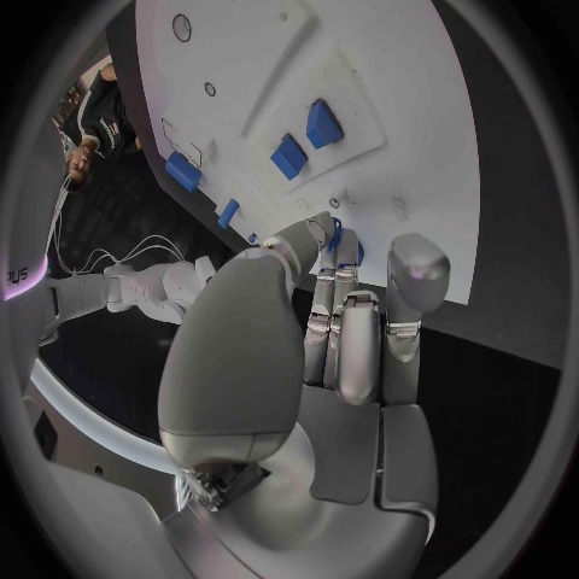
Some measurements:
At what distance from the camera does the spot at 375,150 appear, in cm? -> 8.1cm from the camera.
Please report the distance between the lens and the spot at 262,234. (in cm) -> Estimated at 27.4cm.
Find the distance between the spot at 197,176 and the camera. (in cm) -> 21.6cm or so.
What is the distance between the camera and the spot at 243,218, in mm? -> The spot at 243,218 sits about 258mm away.
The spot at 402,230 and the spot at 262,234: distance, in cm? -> Around 21.6cm.
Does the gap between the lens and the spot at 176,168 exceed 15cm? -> yes
